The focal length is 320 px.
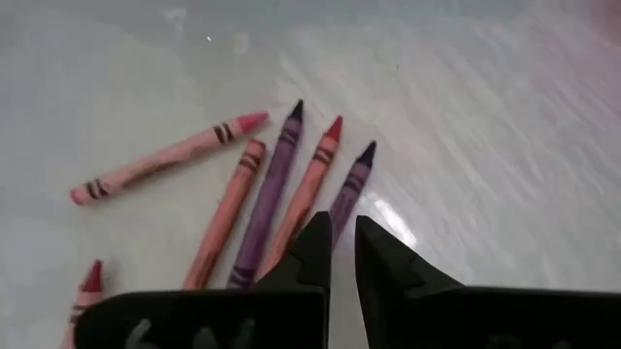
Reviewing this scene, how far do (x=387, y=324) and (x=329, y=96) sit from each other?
104 millimetres

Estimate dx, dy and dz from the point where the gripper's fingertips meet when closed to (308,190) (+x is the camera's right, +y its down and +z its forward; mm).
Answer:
(-12, -13, 20)

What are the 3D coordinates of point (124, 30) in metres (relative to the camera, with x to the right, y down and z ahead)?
(-0.106, -0.083, 0.176)

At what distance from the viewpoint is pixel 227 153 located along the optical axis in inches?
5.66

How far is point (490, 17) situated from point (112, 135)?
19.7 cm

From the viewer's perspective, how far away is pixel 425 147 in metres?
0.131

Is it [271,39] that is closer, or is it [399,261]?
[399,261]

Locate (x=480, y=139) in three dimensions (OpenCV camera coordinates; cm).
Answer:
(7.0, -1.5, 12.9)

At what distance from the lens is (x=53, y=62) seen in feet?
0.569

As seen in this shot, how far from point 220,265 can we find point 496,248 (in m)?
0.107

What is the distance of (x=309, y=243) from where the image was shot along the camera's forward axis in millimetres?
80

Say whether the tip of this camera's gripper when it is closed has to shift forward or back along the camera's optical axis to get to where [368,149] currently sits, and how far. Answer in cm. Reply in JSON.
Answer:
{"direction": "forward", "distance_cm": 2.4}

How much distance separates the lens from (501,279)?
11.3 centimetres

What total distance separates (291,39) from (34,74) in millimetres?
144

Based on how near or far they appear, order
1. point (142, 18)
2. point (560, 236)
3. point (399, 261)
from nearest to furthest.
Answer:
point (399, 261), point (560, 236), point (142, 18)

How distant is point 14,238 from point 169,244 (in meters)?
0.074

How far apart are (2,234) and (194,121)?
3.93 inches

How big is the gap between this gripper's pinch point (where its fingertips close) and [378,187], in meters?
0.029

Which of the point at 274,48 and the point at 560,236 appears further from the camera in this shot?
the point at 274,48

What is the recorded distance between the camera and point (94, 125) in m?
0.157

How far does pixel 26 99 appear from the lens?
16.7cm

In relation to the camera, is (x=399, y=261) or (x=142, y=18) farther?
(x=142, y=18)

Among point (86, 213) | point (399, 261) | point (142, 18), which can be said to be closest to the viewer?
point (399, 261)

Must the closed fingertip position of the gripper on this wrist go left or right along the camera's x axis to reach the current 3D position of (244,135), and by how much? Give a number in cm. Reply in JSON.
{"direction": "left", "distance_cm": 4.2}

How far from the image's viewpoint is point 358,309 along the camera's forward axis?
0.392 ft

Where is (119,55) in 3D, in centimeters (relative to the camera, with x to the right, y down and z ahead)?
(-10.5, -6.6, 17.0)

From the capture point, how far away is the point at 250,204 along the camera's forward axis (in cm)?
13.5
